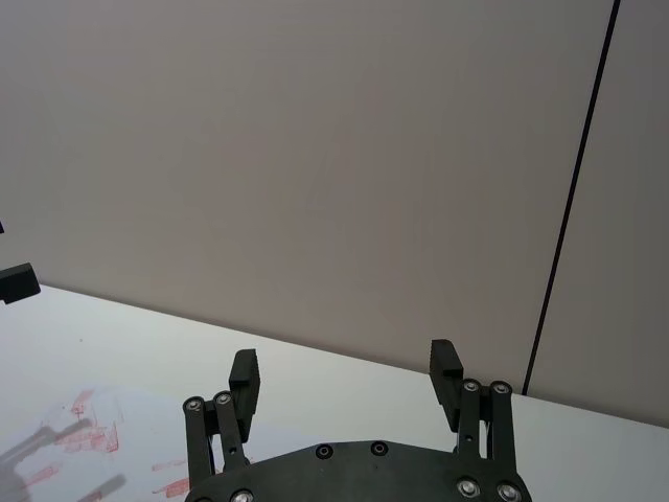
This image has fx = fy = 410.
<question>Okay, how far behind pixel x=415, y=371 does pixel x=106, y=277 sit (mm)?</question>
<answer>Approximately 111 millimeters</answer>
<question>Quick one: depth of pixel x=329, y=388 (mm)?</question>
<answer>Approximately 430 millimeters</answer>
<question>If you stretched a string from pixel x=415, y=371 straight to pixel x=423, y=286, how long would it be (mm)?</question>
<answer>Approximately 110 millimeters</answer>
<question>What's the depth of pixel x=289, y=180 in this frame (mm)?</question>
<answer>Approximately 426 millimeters</answer>
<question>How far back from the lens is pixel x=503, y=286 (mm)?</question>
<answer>Approximately 393 millimeters</answer>
